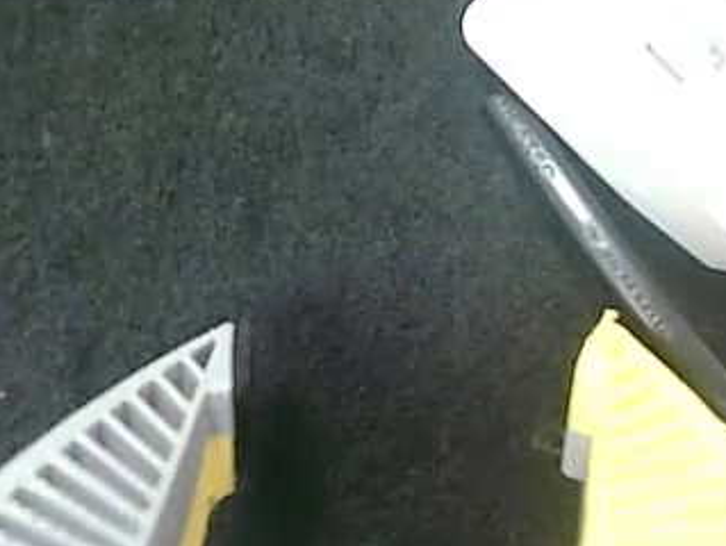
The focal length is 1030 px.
> Checking: how far is point column 139, row 146 from my camera right now, in cm?
12.9
> What's the depth to point column 67, row 365, in cm?
12.8
> What's the range from the camera to point column 39, row 155, in cm?
12.8
> What's the camera depth reading for point column 665, row 12, in cm?
11.8
> What's the depth to point column 495, row 467, in cm?
13.4
> Camera distance of point column 89, row 349, in cm?
12.9
